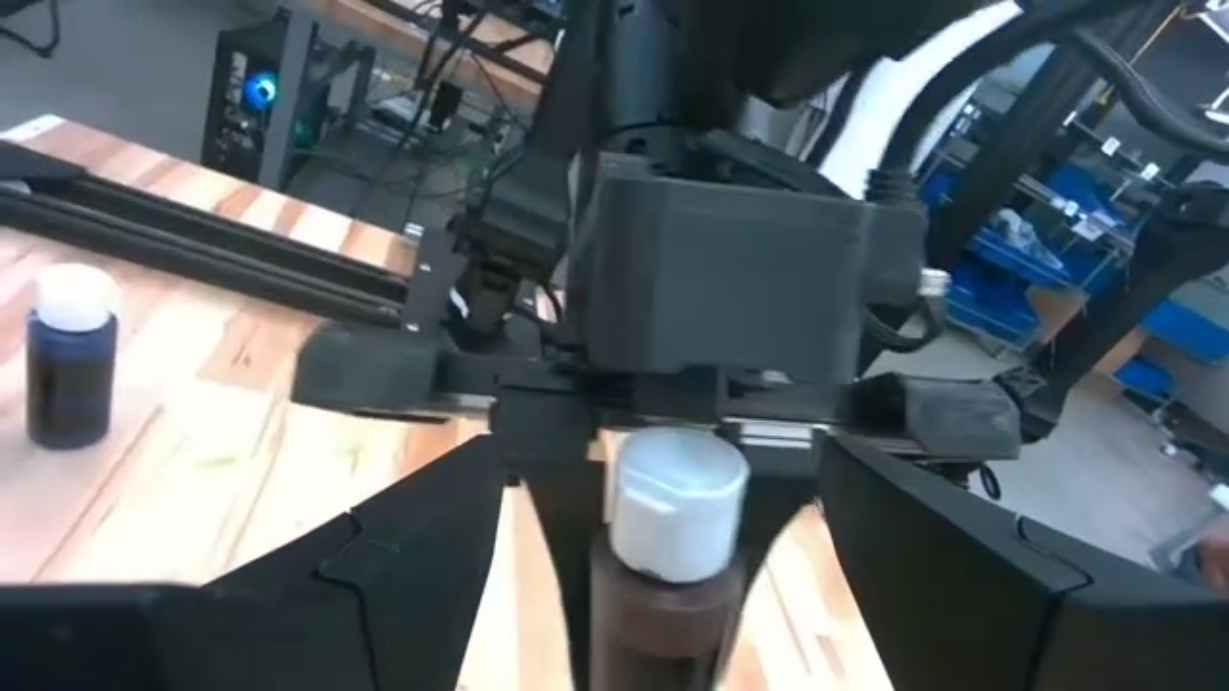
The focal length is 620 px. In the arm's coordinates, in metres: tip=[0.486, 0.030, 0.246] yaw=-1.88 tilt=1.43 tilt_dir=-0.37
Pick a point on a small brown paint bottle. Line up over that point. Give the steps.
Small brown paint bottle: at (661, 595)
Spot straight below the gripper: (646, 508)
Error right in the picture ≈ 0.011 m
Error up in the picture ≈ -0.004 m
Picture right, in the arm's axes = (cos(yaw), sin(yaw)) = (cos(-1.88), sin(-1.88)) = (-0.304, -0.953)
Picture up, in the arm's axes = (-sin(yaw), cos(yaw)) = (0.953, -0.304)
Move = error right × picture right + error up × picture up = 0.011 × (-0.304, -0.953) + (-0.004) × (0.953, -0.304) = (-0.007, -0.009) m
Goal = tip + move = (0.486, 0.030) + (-0.007, -0.009) = (0.479, 0.021) m
Length of the move = √((-0.007)² + (-0.009)²) = 0.011 m
Lined up already (within 0.02 m)? 0.011 < 0.02, so yes
